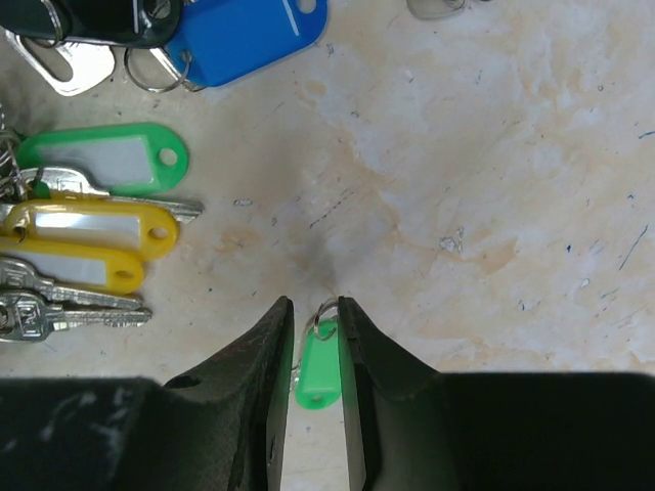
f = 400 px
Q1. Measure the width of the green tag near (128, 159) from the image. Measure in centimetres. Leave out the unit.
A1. 1.9

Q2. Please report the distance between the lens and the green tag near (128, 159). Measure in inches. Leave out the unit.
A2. 4.9

